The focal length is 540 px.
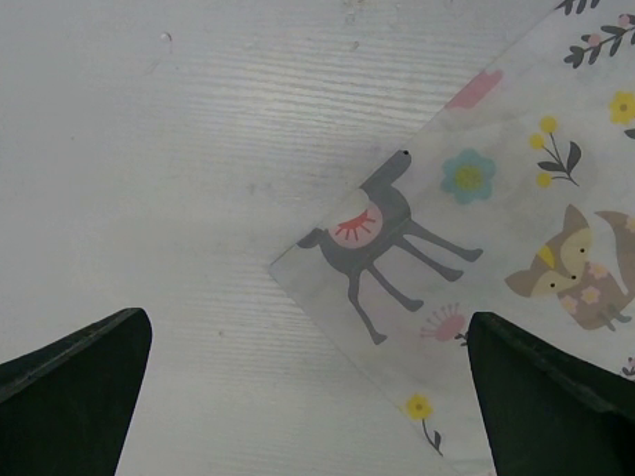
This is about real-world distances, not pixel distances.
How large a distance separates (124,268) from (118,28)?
0.397 feet

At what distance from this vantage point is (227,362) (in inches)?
11.47

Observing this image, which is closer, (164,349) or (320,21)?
(320,21)

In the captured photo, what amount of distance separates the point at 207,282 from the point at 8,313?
0.387 ft

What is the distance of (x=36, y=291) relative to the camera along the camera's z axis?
0.976 ft

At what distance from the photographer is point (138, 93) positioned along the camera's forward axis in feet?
0.897

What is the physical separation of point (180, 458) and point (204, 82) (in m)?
0.207

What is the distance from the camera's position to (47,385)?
9.7 cm

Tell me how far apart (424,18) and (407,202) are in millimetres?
85

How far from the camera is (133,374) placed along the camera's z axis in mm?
139

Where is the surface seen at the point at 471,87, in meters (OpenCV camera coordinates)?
(0.072, -0.071, 0.254)

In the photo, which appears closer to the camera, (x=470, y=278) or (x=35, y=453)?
(x=35, y=453)

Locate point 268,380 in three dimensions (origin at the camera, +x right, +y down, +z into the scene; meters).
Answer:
(-0.026, 0.077, 0.290)

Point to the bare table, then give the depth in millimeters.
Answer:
[101,126], 278 millimeters

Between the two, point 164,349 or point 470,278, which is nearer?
point 470,278

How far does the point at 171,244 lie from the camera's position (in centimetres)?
28.4

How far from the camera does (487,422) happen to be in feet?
0.431

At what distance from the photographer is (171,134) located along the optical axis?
0.901ft
